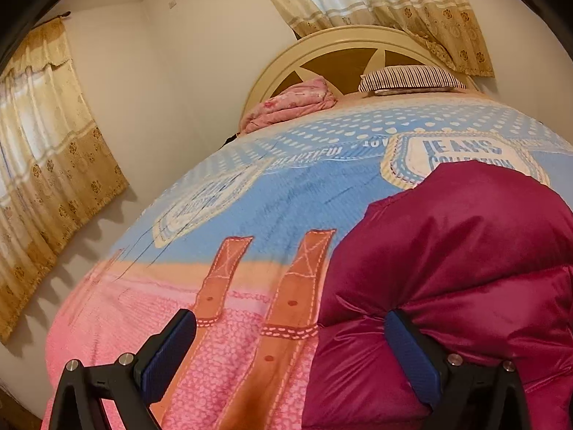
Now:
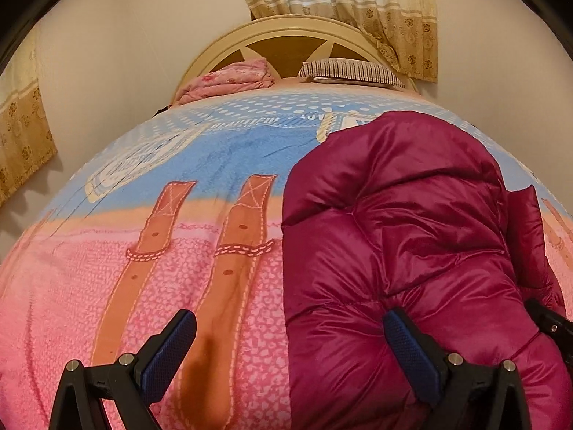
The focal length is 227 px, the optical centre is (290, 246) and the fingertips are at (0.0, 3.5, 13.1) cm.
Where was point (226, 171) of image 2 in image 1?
[284, 225]
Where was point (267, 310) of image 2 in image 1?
[301, 402]
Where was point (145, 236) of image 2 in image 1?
[201, 300]
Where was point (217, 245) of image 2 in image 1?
[265, 321]
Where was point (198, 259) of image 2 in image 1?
[246, 334]
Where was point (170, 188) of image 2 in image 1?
[227, 244]
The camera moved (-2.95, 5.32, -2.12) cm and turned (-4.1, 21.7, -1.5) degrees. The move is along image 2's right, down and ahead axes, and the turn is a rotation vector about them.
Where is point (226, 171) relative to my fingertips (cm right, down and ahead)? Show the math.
Same point in image 1: (284, 225)
Lens distortion: too large to triangulate
Depth by eye ≈ 29.6 cm
Right of the camera ≈ -8.8 cm
Down from the camera ≈ -10.4 cm
From the fingertips = (right, down, depth) - fingertips = (-8.8, -10.4, 29.6) - (0.0, 3.5, 13.1) = (-8.8, -13.9, 16.5) cm
Between the fingers? no
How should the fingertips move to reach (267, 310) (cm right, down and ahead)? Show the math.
Same point in image 1: (301, 402)
Lens distortion: too large to triangulate
Depth by eye ≈ 15.1 cm
Right of the camera ≈ -1.6 cm
Down from the camera ≈ 4.4 cm
From the fingertips = (right, down, depth) - fingertips = (-1.6, 4.4, 15.1) - (0.0, 3.5, 13.1) = (-1.6, 0.9, 2.0) cm
Between the fingers? no
